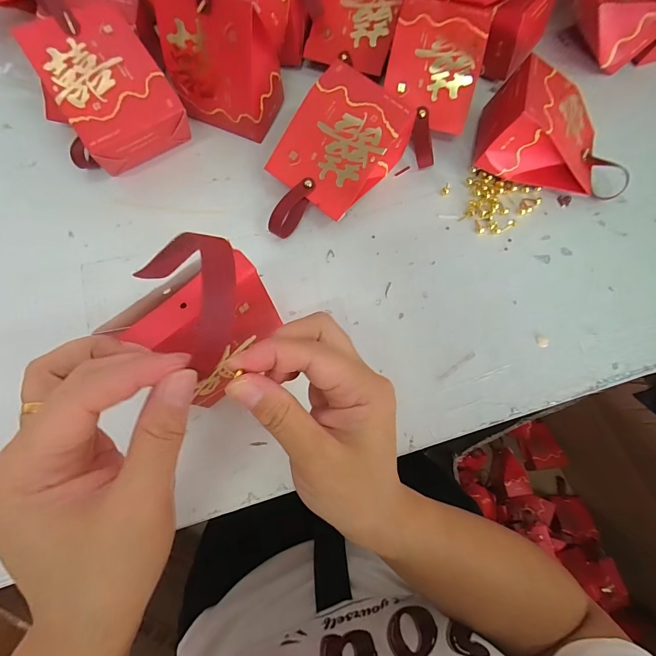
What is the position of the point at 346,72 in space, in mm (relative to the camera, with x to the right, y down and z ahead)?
(16, -220, 299)

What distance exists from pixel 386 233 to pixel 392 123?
91 millimetres

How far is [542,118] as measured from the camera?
29.5 centimetres

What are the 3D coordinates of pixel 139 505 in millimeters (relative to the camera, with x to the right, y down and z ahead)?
(-69, 65, 127)

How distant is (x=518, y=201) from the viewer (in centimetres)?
34.6

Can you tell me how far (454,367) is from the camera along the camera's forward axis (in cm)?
29.7

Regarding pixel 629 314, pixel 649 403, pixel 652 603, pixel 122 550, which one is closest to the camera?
pixel 122 550

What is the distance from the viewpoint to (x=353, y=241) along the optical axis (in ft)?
1.075

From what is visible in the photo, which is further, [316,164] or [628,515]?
[628,515]

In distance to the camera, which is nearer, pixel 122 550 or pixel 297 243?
pixel 122 550

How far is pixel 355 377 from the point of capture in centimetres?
16.1

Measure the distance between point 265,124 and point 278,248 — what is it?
0.134 meters

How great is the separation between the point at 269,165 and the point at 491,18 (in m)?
0.259

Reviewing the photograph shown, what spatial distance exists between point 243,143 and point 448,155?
21.0cm

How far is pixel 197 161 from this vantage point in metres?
0.348

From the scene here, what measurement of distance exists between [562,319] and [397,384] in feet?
0.529

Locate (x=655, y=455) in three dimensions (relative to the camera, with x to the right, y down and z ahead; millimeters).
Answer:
(631, 245, 670)

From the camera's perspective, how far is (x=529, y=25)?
343mm

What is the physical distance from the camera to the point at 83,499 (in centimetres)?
12.4

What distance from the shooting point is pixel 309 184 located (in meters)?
0.313

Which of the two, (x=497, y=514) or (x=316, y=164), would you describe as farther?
(x=497, y=514)

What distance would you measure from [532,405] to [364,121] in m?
0.278

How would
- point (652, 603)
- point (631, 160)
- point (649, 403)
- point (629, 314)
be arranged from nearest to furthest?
point (629, 314) → point (631, 160) → point (649, 403) → point (652, 603)
